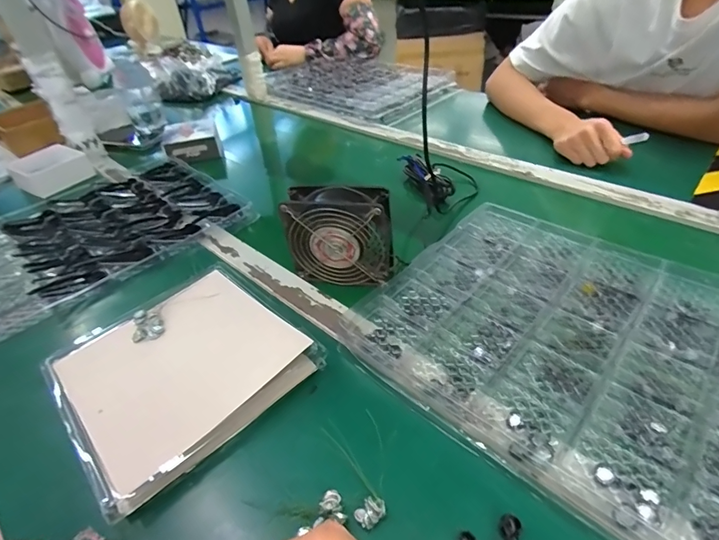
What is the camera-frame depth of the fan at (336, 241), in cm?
48.8
